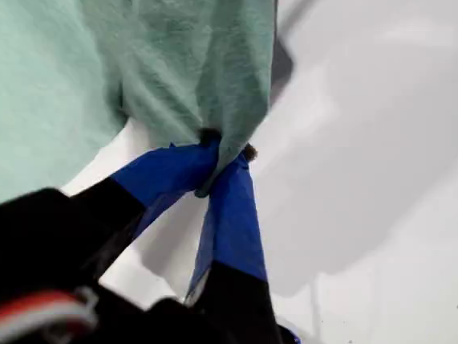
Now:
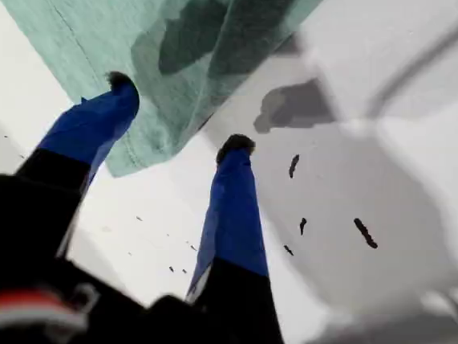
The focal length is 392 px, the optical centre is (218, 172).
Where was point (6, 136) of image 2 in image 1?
out of view
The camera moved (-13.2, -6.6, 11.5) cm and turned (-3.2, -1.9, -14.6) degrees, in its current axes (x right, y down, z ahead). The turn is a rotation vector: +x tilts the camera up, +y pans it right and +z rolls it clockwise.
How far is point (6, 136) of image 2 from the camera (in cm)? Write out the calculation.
Match in image 1: out of view, so can't triangulate
Depth ≈ 23.6 cm
